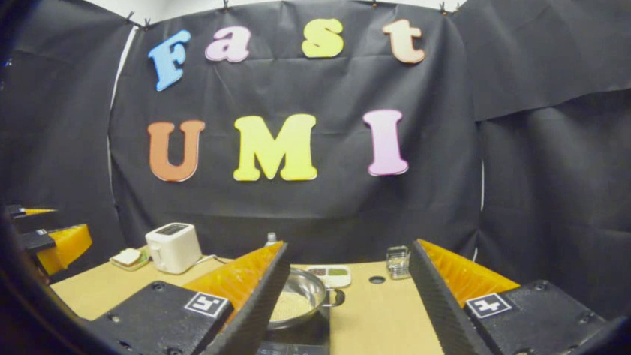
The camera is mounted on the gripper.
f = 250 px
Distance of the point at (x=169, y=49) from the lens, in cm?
97.3 cm.
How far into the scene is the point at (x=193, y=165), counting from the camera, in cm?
99.2 cm.
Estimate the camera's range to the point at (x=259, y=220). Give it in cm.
101.5 cm.
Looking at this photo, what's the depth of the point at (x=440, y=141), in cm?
90.9 cm.
